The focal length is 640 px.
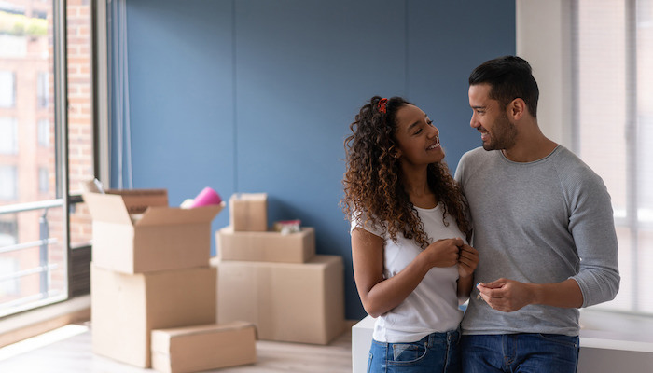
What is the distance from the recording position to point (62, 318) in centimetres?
450

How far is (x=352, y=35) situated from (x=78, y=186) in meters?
2.40

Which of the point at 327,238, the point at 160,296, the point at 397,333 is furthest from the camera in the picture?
the point at 327,238

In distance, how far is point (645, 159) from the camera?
12.3 feet

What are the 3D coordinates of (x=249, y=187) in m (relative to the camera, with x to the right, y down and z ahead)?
(-0.55, 0.01, 4.61)

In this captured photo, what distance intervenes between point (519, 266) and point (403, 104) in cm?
52

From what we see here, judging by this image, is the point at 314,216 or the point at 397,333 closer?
the point at 397,333

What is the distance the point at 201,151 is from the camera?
187 inches

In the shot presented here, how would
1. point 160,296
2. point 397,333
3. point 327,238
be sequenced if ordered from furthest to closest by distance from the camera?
point 327,238 > point 160,296 > point 397,333

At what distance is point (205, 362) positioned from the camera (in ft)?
11.6

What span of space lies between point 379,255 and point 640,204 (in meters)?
2.74

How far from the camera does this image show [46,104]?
15.1 feet

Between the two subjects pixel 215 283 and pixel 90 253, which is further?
pixel 90 253

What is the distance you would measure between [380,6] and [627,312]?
245 centimetres

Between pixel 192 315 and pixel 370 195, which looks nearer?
pixel 370 195

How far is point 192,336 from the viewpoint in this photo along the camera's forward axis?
3.51 metres

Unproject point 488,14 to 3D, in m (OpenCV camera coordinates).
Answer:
(0.99, -1.06, 3.96)

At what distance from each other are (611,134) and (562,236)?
2.53 metres

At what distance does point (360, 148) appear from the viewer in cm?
175

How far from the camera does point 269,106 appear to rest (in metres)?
4.54

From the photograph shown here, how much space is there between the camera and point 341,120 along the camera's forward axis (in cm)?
437

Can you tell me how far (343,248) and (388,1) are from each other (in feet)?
5.48

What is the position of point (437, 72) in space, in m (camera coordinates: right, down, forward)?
(0.71, -0.73, 4.11)
